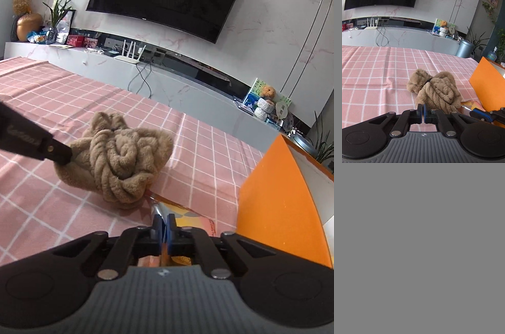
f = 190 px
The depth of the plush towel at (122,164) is 0.18 metres.
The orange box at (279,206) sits 0.16 metres from the camera.
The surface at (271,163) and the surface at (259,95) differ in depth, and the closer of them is the surface at (271,163).
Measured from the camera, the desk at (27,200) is 0.16 metres away.
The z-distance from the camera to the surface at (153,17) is 1.20 metres.
